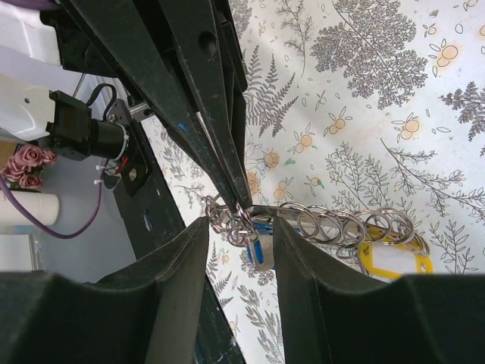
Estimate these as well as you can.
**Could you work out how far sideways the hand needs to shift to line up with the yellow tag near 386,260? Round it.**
Should be 12 centimetres right.

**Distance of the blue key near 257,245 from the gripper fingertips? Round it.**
About 3 centimetres from the blue key near 257,245.

